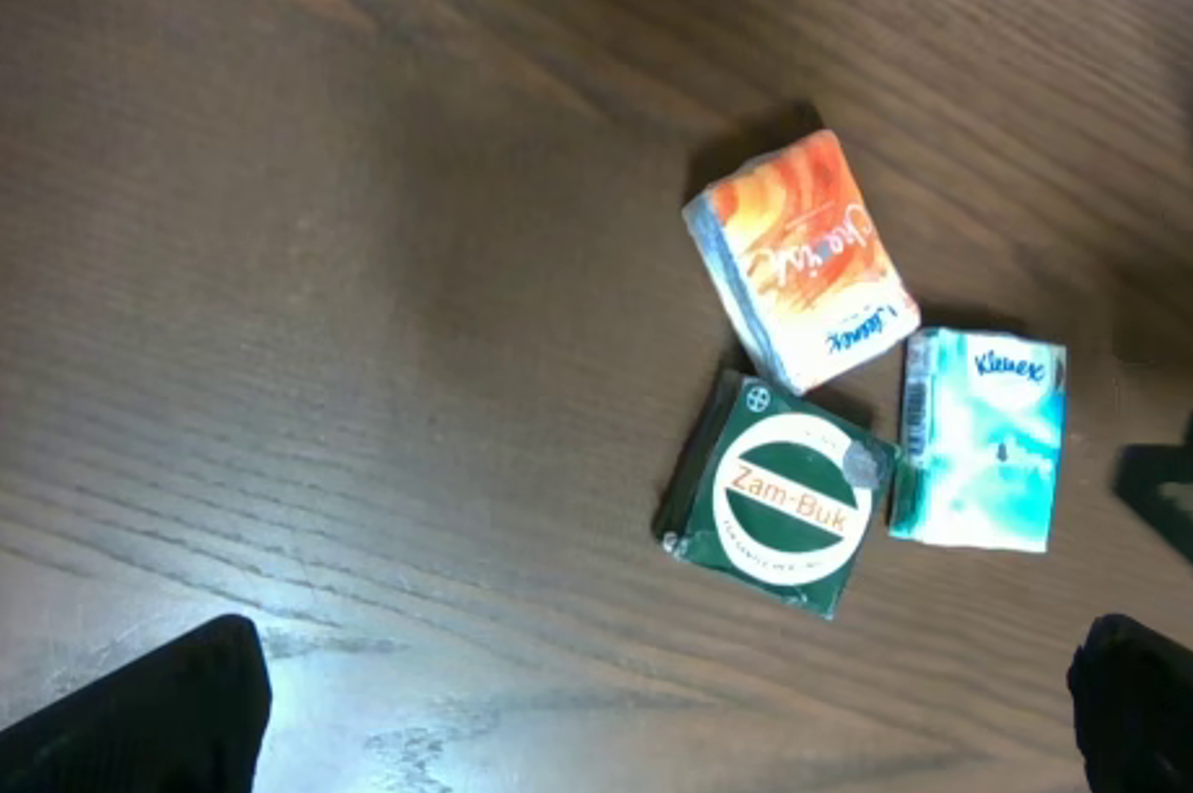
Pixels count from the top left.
What would you say the width of the dark green box at (x=779, y=483) is? No need to be exact. Reply in plain English.
Answer: Somewhere near 7 cm.
Tell me the distance between the camera and the dark green box at (x=779, y=483). No need to be exact. Reply in plain English.
Answer: Roughly 27 cm.
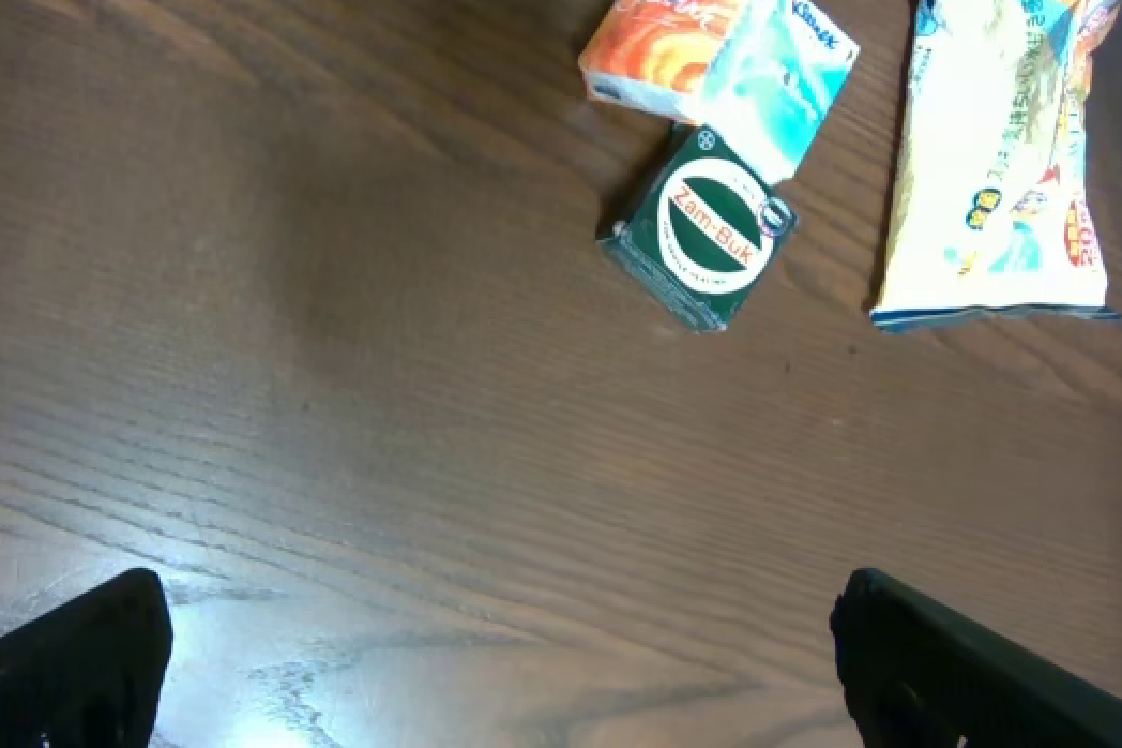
What would you say the width of the packet at (x=696, y=241) is? No need to be exact. Reply in plain English.
Answer: Somewhere near 6 cm.
Tell me the distance between the camera and the packet at (x=696, y=241). No need to be exact. Reply in plain English.
Answer: Roughly 28 cm.
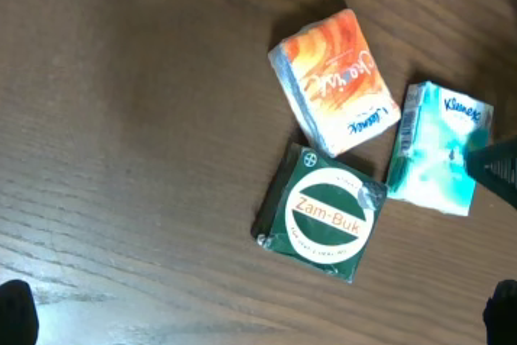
Tell me the distance between the camera and the dark green box at (x=322, y=205). No need to be exact. Reply in plain English.
Answer: Roughly 27 cm.
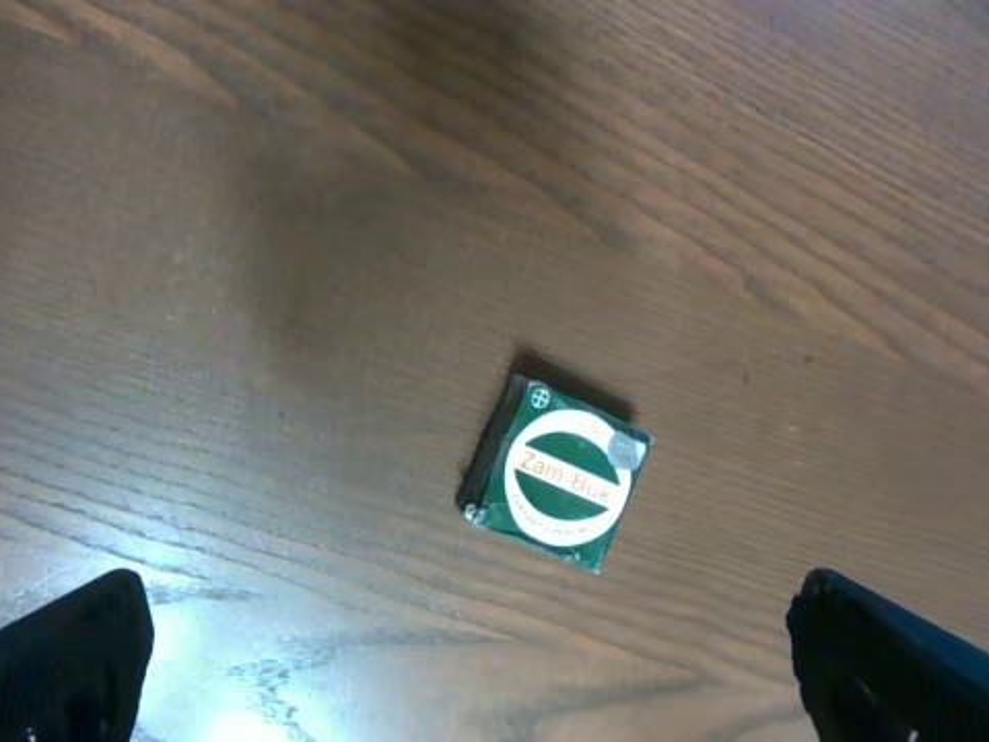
Tell me the distance between the camera and the green square packet at (x=563, y=454). No need to be exact. Reply in plain English.
Answer: Roughly 27 cm.
